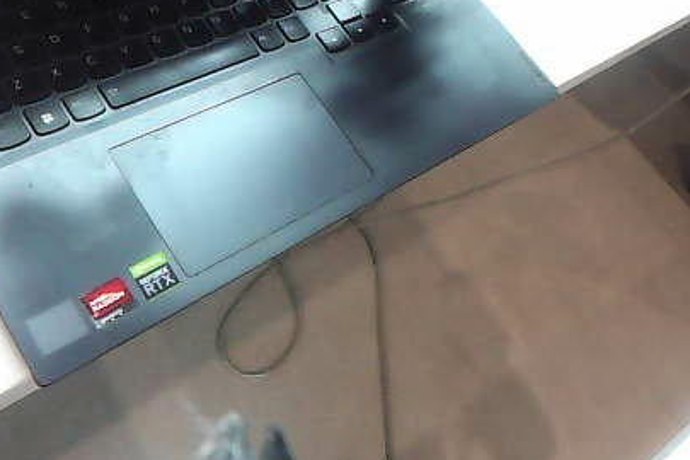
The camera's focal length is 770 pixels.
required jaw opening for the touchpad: 0.07 m
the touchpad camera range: 0.39 m
